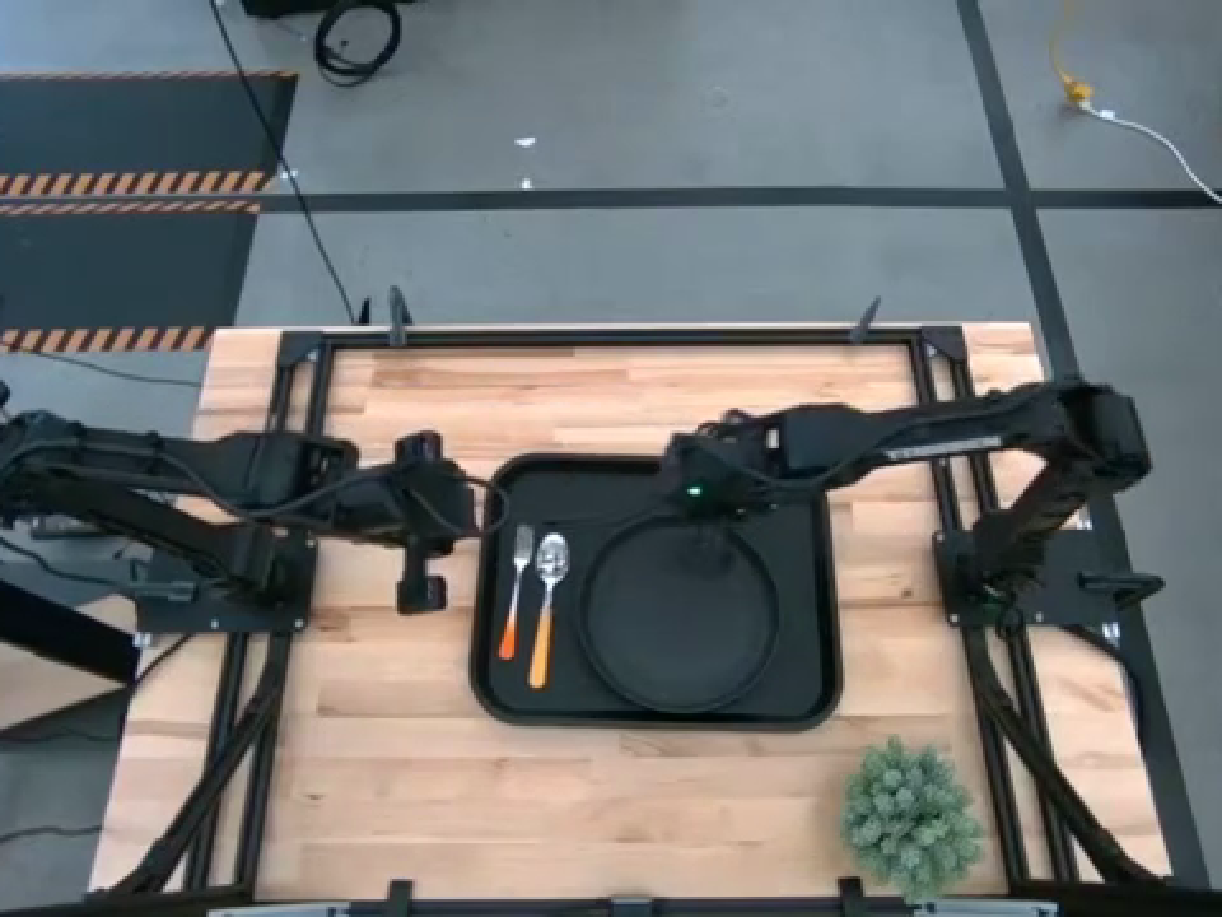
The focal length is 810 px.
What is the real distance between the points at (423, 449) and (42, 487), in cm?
32.1
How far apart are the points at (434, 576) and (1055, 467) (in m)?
0.56
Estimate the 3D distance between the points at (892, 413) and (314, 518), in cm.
49.8
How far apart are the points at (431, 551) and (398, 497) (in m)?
0.14
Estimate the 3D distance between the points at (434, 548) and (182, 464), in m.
0.23
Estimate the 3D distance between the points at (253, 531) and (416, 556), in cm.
23.9
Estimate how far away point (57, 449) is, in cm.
65.5
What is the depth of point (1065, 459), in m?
0.67
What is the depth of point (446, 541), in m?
0.81
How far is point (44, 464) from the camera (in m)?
0.65
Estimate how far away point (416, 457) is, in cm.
81.3
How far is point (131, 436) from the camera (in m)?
0.67
